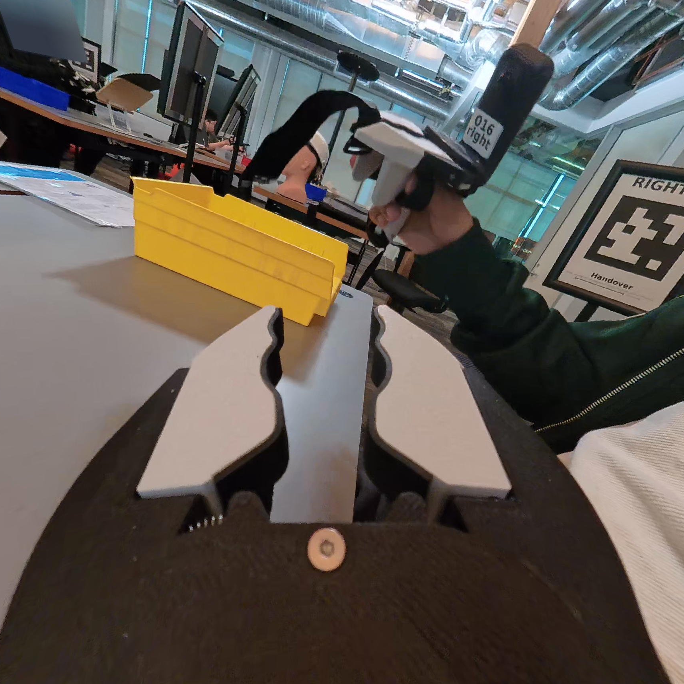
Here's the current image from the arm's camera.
pixel [22, 143] observed depth - 1.81 meters
which nearer the bin at [235, 250] vs the table at [33, 321] - The table
range to pixel [363, 329] - 0.54 meters
depth to pixel [564, 127] - 3.54 meters
pixel [246, 160] minus pixel [139, 83] depth - 2.24 meters
pixel [651, 528] or pixel [32, 153] in front - Pixel [651, 528]
